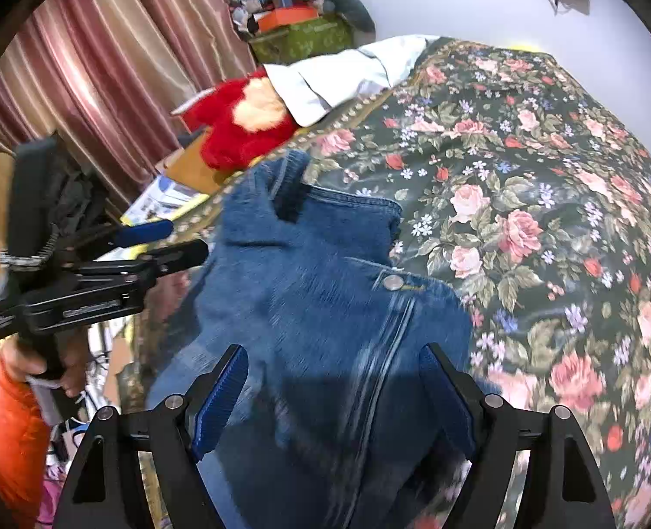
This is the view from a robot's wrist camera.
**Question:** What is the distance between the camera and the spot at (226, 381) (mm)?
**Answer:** 89 millimeters

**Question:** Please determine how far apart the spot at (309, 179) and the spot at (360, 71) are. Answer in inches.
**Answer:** 13.1 inches

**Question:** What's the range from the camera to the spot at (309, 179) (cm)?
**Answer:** 31.7 centimeters

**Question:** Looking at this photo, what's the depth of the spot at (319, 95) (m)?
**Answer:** 0.437 meters

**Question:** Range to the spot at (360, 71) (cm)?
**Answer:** 44.3 centimeters

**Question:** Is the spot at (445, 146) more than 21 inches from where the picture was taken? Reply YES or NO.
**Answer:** NO

